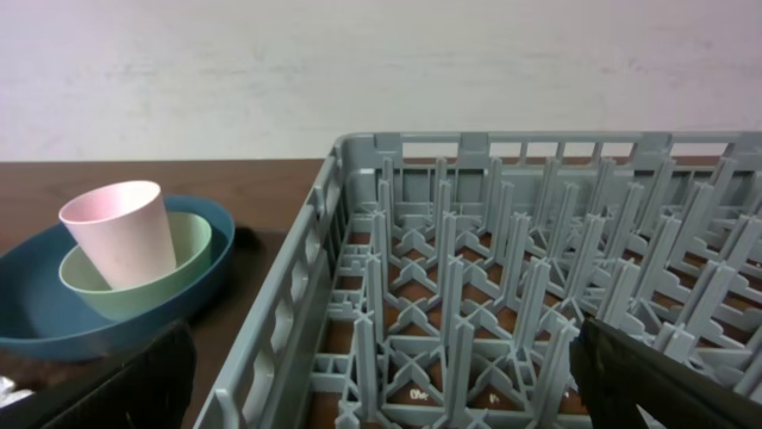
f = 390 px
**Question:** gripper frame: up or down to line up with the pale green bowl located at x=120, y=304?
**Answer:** Move down.

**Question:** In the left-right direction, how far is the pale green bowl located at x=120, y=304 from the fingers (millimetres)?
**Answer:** About 196 mm to the left.

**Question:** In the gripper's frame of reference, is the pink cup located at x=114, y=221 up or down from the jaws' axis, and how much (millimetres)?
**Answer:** Move the gripper 56 mm down.

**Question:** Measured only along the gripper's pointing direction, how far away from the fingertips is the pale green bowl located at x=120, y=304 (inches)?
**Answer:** Approximately 6.4 in.

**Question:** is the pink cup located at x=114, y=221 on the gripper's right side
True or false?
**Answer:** False.

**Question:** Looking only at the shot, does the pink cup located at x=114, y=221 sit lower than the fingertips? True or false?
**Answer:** False.

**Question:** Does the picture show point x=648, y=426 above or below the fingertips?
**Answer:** Point x=648, y=426 appears below the fingertips in the picture.

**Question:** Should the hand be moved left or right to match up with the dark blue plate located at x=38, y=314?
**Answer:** Confirmed: left.

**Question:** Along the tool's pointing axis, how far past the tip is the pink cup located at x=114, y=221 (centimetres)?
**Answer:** Close to 19.1 cm.

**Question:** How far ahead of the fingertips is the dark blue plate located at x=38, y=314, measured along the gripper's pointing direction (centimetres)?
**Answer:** It's 18.8 cm.

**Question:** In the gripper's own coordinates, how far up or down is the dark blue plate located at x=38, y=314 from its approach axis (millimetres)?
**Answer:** Shift 144 mm down.

